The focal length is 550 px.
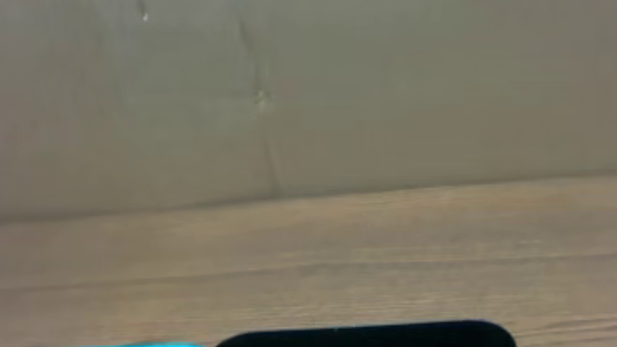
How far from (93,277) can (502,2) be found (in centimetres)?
48.7

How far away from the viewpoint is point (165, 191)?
26.70 inches

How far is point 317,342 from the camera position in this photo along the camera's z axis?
0.342m

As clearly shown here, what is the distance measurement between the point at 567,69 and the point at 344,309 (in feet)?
1.134

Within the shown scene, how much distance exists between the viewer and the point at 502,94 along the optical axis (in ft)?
1.877

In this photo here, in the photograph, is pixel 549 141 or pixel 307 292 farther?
pixel 549 141

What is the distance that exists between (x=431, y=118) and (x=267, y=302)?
27.7 centimetres

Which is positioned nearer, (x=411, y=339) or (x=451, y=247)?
(x=411, y=339)

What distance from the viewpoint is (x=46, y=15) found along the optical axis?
61.0 centimetres

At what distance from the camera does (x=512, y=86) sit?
22.33 inches

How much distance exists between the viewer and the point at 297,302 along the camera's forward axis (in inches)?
17.63

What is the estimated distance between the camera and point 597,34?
0.534m

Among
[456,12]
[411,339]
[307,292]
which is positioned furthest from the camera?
[456,12]

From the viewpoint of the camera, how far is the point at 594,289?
1.305ft

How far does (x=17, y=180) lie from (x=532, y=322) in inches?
24.51

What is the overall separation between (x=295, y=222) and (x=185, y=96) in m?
0.188

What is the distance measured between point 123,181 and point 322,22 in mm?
311

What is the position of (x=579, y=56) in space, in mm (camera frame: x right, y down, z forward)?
(277, -120, 544)

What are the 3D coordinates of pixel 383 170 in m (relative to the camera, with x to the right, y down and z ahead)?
(0.087, -0.003, 0.627)

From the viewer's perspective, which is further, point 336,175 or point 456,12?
point 336,175

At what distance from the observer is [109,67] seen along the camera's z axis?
0.623 meters

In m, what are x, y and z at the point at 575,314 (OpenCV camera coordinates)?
(0.194, 0.102, 0.374)

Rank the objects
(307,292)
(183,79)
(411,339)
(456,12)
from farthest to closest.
(183,79)
(456,12)
(307,292)
(411,339)
